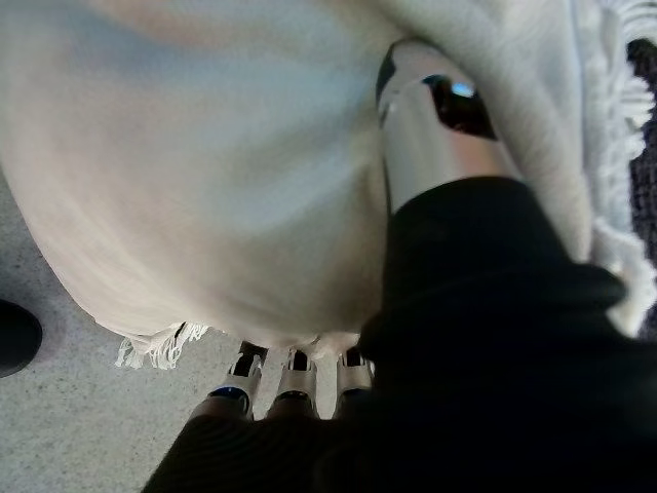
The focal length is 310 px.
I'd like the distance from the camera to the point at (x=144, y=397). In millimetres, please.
280 mm
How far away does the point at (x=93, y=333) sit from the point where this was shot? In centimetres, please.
26.9 cm
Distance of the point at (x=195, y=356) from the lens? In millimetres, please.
299 mm
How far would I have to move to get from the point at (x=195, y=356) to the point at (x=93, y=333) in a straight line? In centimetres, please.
8.5 cm
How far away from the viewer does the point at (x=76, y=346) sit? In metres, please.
0.264 m
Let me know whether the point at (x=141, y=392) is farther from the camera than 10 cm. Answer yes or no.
Yes
